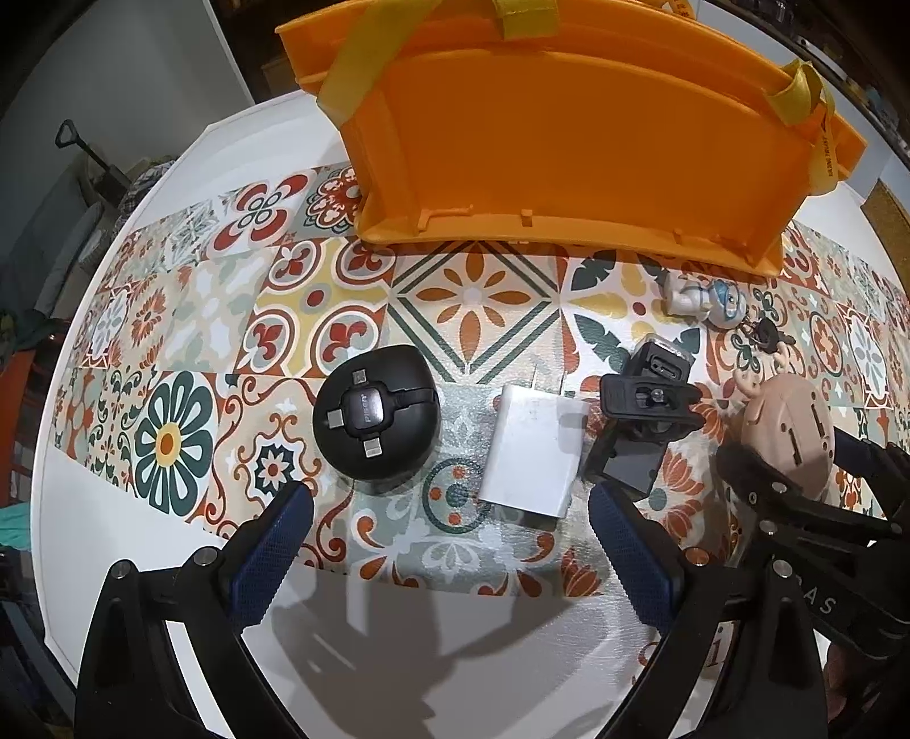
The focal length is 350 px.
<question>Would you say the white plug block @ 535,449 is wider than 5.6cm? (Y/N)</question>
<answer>N</answer>
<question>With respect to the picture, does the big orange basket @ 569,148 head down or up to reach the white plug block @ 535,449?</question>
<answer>down</answer>
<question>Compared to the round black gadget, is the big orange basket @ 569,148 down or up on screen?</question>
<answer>up</answer>
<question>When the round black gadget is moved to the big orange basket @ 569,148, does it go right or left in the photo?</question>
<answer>right</answer>
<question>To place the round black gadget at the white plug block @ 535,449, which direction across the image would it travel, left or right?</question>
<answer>right</answer>
